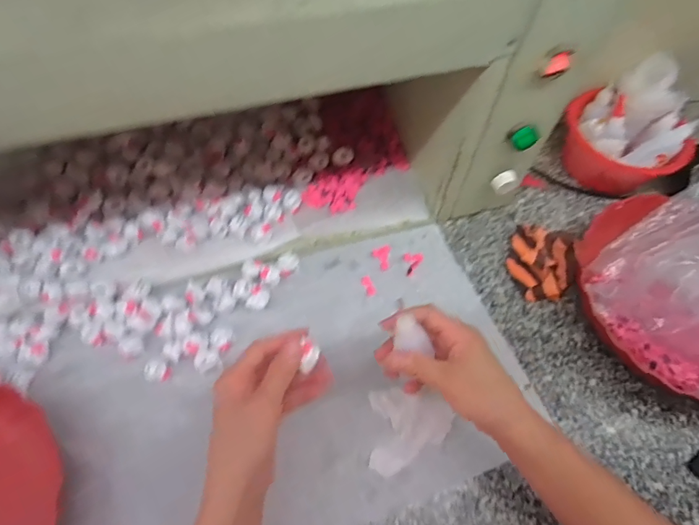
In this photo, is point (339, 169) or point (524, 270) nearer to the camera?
point (524, 270)

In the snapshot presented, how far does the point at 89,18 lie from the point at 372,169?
348 millimetres

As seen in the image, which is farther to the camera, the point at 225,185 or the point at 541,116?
the point at 225,185

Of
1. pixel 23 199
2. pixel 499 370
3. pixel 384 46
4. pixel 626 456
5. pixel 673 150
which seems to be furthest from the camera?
pixel 673 150

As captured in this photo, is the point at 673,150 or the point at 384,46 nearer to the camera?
the point at 384,46

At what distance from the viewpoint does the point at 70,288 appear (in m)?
0.456

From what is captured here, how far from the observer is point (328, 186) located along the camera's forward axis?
53.7cm

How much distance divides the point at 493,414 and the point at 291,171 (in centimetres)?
37.1

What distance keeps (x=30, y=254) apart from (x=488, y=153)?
1.674ft

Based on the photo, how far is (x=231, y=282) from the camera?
478mm

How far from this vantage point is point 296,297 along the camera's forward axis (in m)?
0.478

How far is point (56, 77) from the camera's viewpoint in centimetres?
24.4

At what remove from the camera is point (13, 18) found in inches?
10.13

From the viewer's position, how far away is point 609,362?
0.463 metres

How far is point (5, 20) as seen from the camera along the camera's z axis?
25.6 cm

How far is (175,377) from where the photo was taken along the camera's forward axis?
432mm

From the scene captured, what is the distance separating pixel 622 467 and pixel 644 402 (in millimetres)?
76

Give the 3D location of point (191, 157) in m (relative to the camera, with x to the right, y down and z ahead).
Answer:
(-0.192, -0.128, 0.517)

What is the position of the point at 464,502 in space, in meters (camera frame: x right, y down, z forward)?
(0.107, 0.223, 0.394)

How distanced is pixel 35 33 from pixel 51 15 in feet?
0.056

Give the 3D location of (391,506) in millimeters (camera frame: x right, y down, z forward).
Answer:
(38, 223, 389)

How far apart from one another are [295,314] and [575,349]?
312 millimetres

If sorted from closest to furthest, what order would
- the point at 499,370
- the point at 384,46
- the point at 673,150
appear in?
the point at 384,46, the point at 499,370, the point at 673,150
